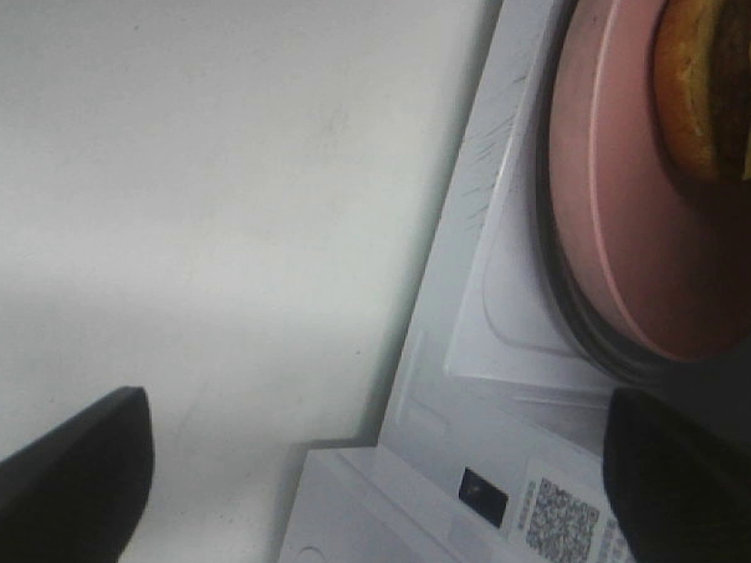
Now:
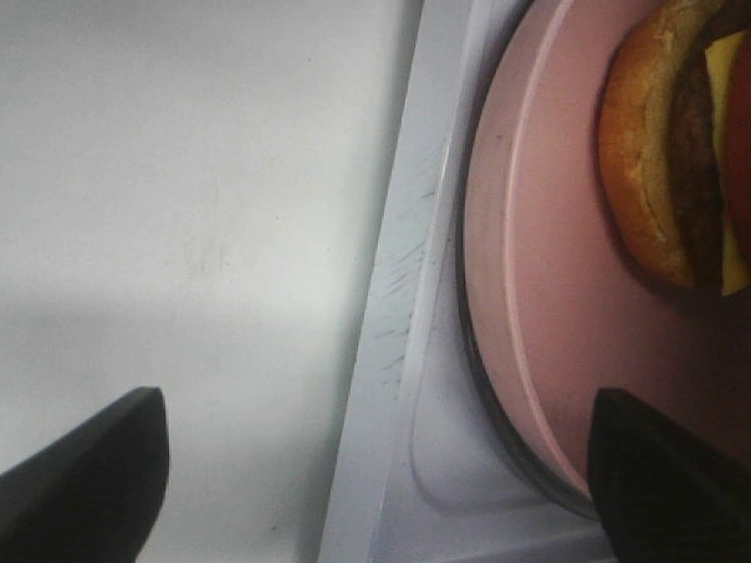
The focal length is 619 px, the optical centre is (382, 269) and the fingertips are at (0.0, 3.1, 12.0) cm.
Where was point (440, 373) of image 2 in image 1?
[512, 228]
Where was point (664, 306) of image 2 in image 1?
[691, 206]
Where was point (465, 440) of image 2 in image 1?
[525, 289]
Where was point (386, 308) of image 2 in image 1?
[472, 173]
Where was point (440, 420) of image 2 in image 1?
[508, 267]
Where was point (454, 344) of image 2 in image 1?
[526, 207]
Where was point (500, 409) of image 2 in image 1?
[568, 269]
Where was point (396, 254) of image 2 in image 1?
[484, 130]
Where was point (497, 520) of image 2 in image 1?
[539, 358]
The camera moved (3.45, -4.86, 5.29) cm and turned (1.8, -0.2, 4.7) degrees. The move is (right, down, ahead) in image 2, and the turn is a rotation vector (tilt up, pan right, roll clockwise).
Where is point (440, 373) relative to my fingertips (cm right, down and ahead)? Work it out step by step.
In image 1: (512, 228)
Lens distortion: small
Corrected for the turn = (512, 228) rotated by (-1.8, 0.2, -4.7) degrees = (511, 237)
Shift in y = 237 - 373 = -136 px
Pixels from centre = 237 - 269 = -32 px
Depth = (focal length · move down - pixels from centre · move ahead) / shift = (619 · (-4.86) - (-32) · 5.29) / (-136) = (-3008.34 - (-169.28)) / (-136) = -2839.06 / (-136) = 20.9 cm
Right of the camera = (x - centre x) · depth / focal length = (440 - 382) · 20.9 / 619 = 2.0 cm
Down from the camera = (y - centre y) · depth / focal length = (373 - 269) · 20.9 / 619 = 3.5 cm
From the fingertips = (right, down, depth) - fingertips = (2.0, 3.5, 20.9) - (0.0, 3.1, 12.0) = (2.0, 0.4, 8.9) cm
Is that point where the fingertips would close? no
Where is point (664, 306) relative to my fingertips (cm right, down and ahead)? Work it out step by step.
In image 1: (691, 206)
Lens distortion: small
Corrected for the turn = (691, 206) rotated by (-1.8, 0.2, -4.7) degrees = (687, 200)
Shift in y = 200 - 306 = -106 px
Pixels from centre = 200 - 269 = -69 px
Depth = (focal length · move down - pixels from centre · move ahead) / shift = (619 · (-4.86) - (-69) · 5.29) / (-106) = (-3008.34 - (-365.01)) / (-106) = -2643.33 / (-106) = 24.9 cm
Right of the camera = (x - centre x) · depth / focal length = (664 - 382) · 24.9 / 619 = 11.3 cm
Down from the camera = (y - centre y) · depth / focal length = (306 - 269) · 24.9 / 619 = 1.5 cm
From the fingertips = (right, down, depth) - fingertips = (11.3, 1.5, 24.9) - (0.0, 3.1, 12.0) = (11.3, -1.6, 12.9) cm
Is that point where the fingertips would close? no
